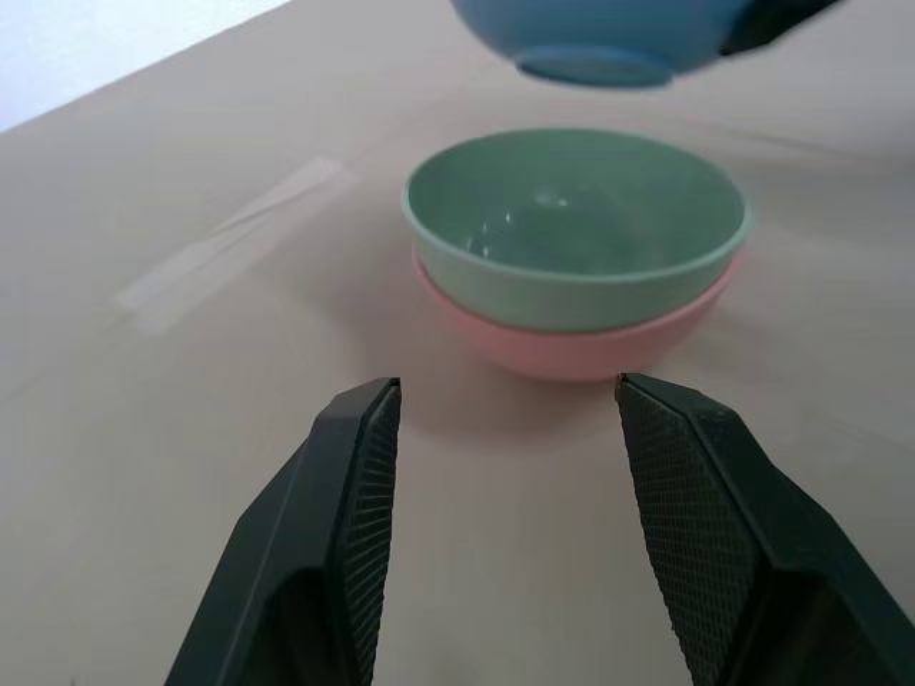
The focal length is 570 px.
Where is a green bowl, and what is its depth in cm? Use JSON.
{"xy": [621, 239], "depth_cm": 26.9}
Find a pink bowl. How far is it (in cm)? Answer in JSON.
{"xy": [598, 356], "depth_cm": 20.0}
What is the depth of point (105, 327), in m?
0.328
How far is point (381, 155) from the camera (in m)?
0.417
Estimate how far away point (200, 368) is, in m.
0.289
